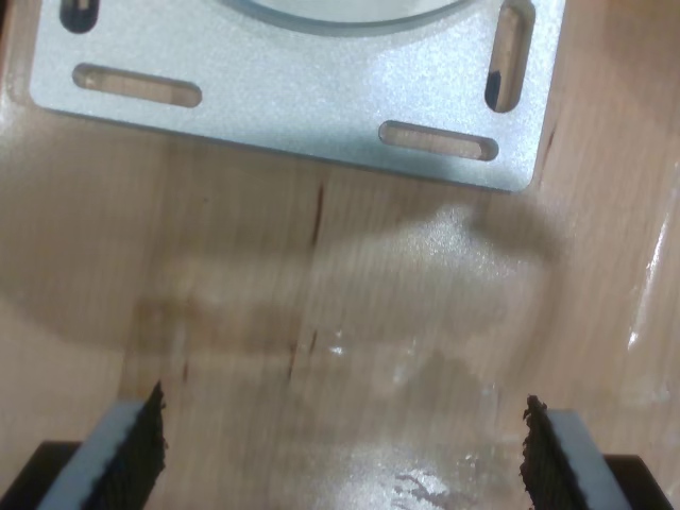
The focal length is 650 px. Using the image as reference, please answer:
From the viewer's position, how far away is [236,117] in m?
0.165

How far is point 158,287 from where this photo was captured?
0.561 feet

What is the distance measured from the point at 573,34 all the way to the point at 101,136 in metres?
0.126

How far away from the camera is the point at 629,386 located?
7.28 inches

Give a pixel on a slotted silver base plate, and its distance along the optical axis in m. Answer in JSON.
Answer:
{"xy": [296, 97], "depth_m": 0.166}

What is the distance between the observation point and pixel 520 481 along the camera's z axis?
0.184 m

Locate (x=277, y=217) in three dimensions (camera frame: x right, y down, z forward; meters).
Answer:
(-0.019, -0.009, 0.172)

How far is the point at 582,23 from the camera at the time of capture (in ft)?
0.569

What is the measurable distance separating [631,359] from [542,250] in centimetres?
4.1

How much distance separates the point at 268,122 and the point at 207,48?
23 mm

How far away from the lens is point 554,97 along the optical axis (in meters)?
0.175

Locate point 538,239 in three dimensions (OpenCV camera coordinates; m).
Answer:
(0.052, -0.004, 0.178)

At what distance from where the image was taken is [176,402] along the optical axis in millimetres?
174

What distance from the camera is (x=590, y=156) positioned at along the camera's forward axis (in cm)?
17.7

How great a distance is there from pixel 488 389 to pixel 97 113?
0.126 m
